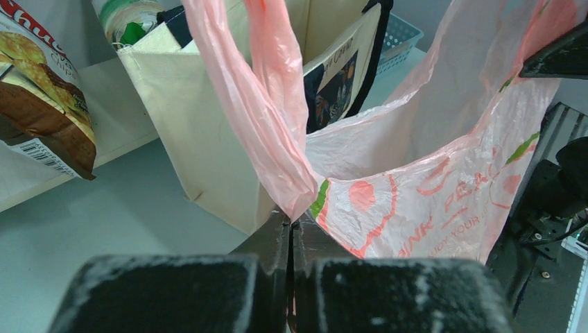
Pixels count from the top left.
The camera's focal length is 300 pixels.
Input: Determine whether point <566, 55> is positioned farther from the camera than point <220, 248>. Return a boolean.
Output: False
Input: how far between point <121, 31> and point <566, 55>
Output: Approximately 45.2 centimeters.
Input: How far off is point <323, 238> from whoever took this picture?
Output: Approximately 9.4 centimeters.
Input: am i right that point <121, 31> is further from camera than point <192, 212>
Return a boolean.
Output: False
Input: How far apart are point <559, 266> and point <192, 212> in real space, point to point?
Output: Approximately 54.6 centimeters.
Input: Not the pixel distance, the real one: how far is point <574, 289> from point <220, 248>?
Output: Approximately 50.1 centimeters.
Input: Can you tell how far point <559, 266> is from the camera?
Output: Approximately 43.6 centimeters.
